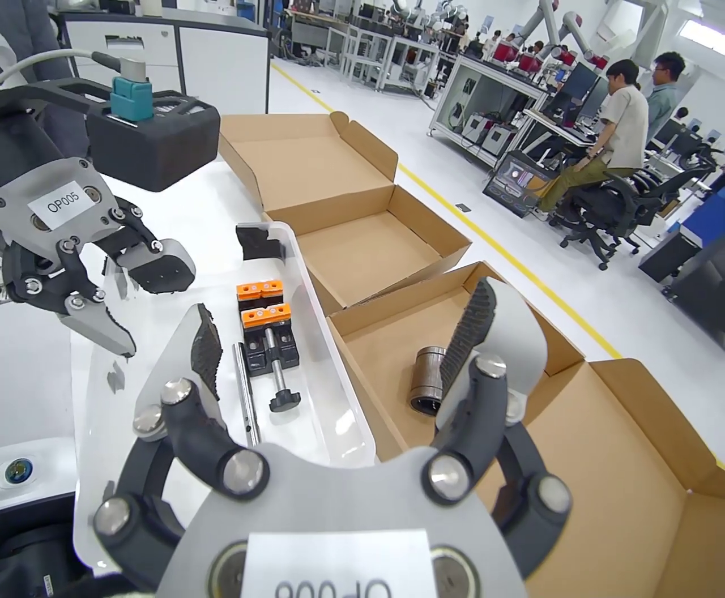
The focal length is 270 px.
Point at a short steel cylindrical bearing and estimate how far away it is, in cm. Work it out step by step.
Pixel: (427, 379)
Edge pixels: (422, 413), (433, 346)
Span in the image = √((433 − 422)² + (413 − 346)²) = 68 px
True span ≈ 8.4 cm
Distance from the camera = focal length × true span ÷ span in the image = 270 × 8.4 ÷ 68 = 33.4 cm
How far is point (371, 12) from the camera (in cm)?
376.4
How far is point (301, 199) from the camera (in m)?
0.47
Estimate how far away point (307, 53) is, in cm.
414.9
